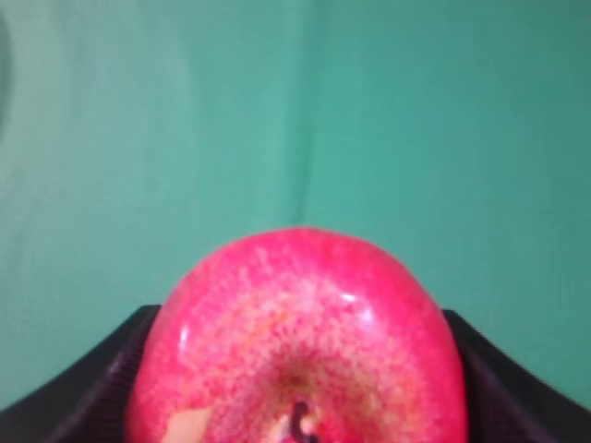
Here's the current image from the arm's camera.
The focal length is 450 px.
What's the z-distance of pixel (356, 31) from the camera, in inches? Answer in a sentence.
Pixel (356, 31) is at a depth of 8.6 inches.
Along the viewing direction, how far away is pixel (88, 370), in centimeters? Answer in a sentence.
Pixel (88, 370) has a depth from the camera of 8.8 centimeters.
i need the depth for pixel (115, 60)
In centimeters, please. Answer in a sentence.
The camera sees pixel (115, 60) at a depth of 22.2 centimeters.
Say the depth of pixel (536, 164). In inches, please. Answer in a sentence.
The range from the camera to pixel (536, 164) is 7.7 inches.
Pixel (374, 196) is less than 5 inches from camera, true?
no
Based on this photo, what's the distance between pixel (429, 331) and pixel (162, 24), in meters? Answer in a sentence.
Pixel (162, 24) lies at a distance from pixel (429, 331) of about 0.201 meters.
